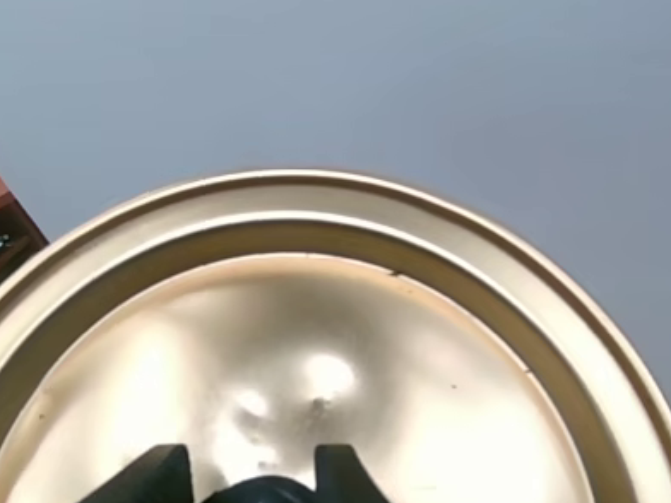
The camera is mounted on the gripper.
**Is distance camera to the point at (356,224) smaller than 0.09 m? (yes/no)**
no

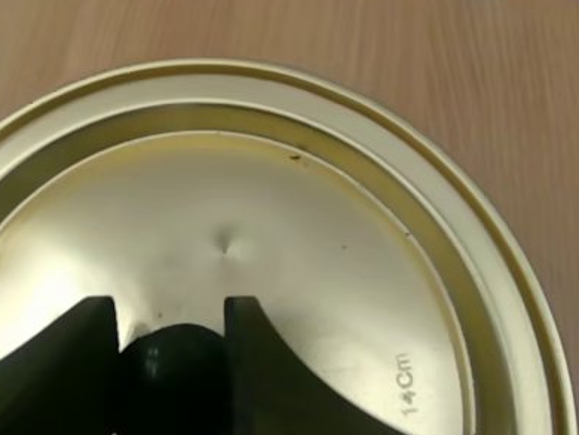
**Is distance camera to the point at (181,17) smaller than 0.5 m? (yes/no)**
yes

